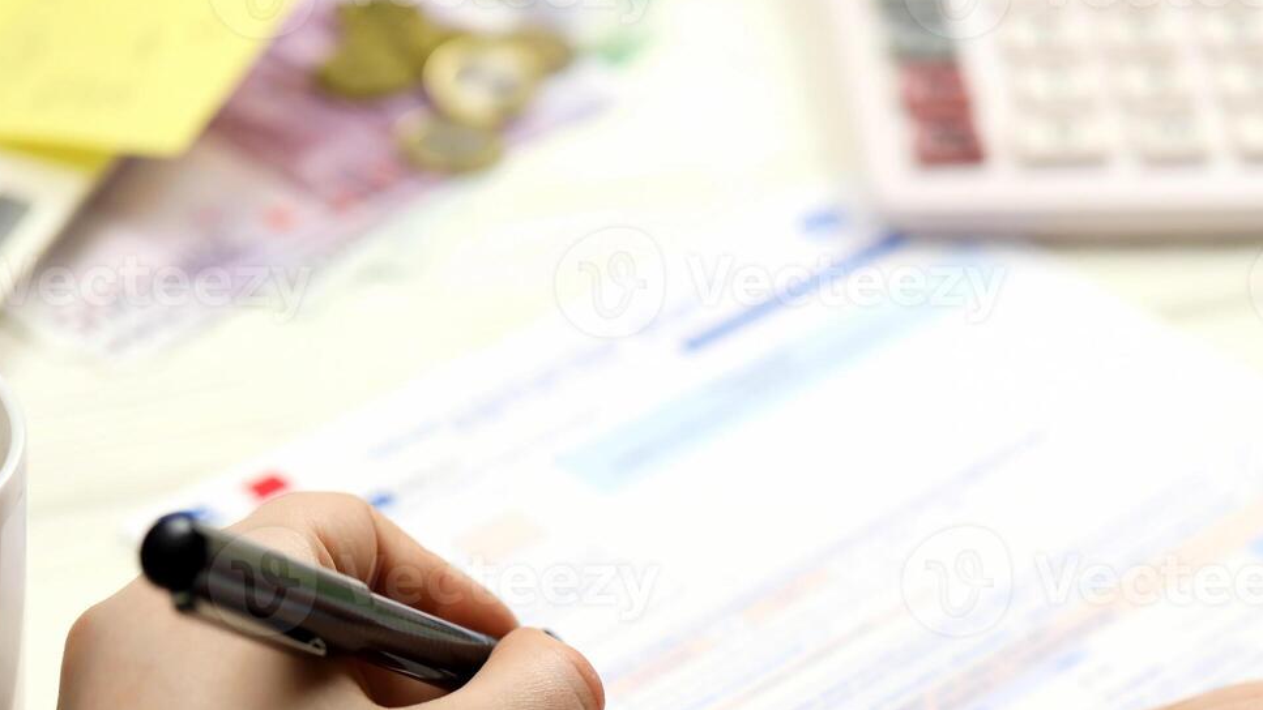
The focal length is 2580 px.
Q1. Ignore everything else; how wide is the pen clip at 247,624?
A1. About 4 millimetres, judging by the image.

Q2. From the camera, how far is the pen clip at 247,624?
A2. 532 millimetres or so.

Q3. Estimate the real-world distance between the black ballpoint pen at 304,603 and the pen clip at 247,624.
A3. Estimated: 15 millimetres.

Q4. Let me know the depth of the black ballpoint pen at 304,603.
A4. 542 millimetres, roughly.

